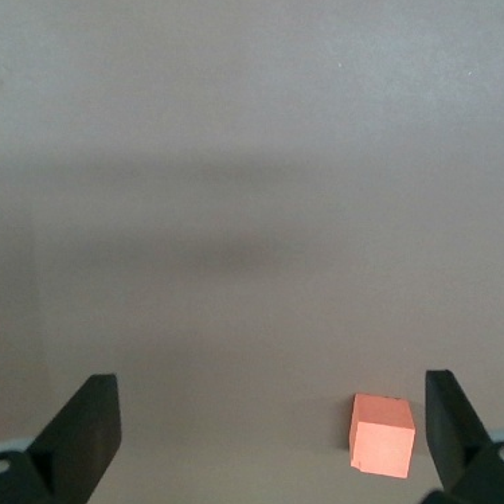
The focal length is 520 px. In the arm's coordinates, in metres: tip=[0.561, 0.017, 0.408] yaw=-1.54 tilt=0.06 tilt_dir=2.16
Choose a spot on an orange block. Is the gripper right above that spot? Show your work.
Orange block: at (381, 429)
Going straight down, the gripper lands at: (313, 188)
Gap right in the picture ≈ 0.071 m
Gap up in the picture ≈ -0.252 m
Picture right, in the arm's axes = (cos(yaw), sin(yaw)) = (cos(-1.54), sin(-1.54)) = (0.031, -1.000)
Picture up, in the arm's axes = (-sin(yaw), cos(yaw)) = (1.000, 0.031)
Move = gap right × picture right + gap up × picture up = 0.071 × (0.031, -1.000) + (-0.252) × (1.000, 0.031) = (-0.250, -0.079) m
New position = tip + move = (0.561, 0.017) + (-0.250, -0.079) = (0.311, -0.062) m
Length of the move = √((-0.250)² + (-0.079)²) = 0.262 m
Lined up (within 0.02 m)? 0.262 ≥ 0.02, so no
